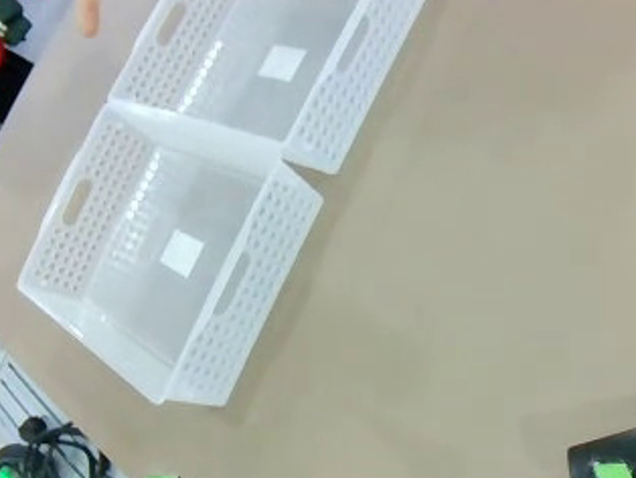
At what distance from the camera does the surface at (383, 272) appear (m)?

Approximately 0.548 m.

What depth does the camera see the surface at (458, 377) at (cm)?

Approximately 47.9 cm.

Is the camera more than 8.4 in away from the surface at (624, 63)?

Yes.

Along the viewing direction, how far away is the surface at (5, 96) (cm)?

Approximately 199.9 cm.

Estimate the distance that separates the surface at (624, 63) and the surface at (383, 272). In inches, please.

Approximately 9.3 in.

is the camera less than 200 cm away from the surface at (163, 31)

Yes.

